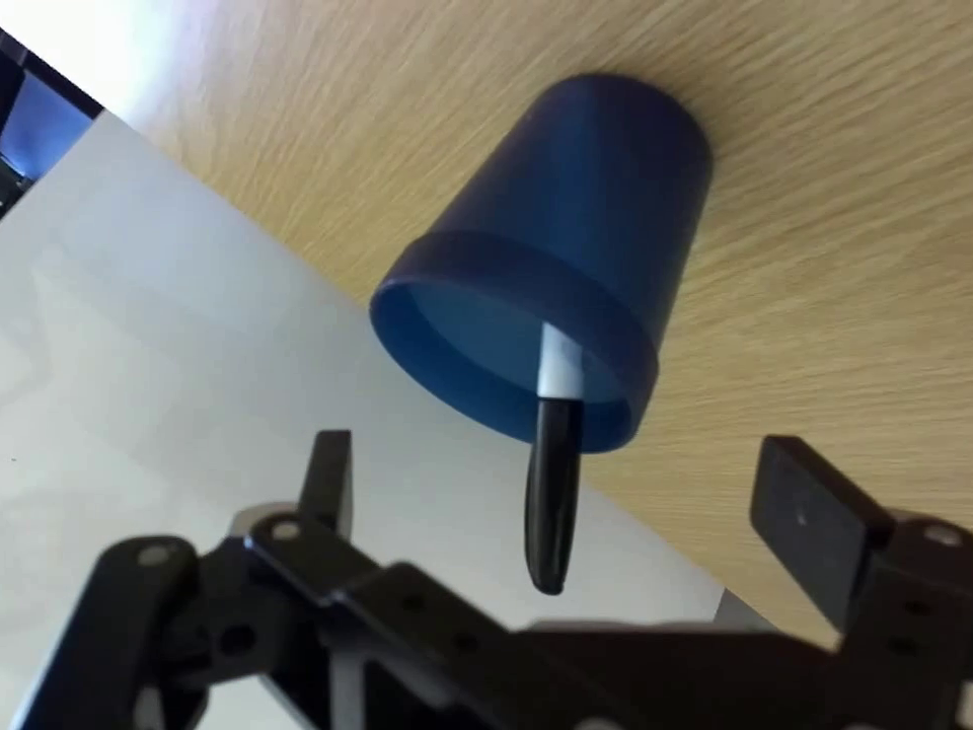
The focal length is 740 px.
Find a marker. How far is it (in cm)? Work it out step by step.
Location: (556, 447)
Endpoints: (530, 457), (579, 462)
Size in the image = sqrt((579 - 530)**2 + (462 - 457)**2) = 49 px
True size ~ 1.3 cm
Depth = focal length * true size / size in the image = 740 * 1.3 / 49 = 19.6 cm
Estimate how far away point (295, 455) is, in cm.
56.2
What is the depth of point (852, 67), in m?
0.170
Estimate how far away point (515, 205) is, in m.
0.175
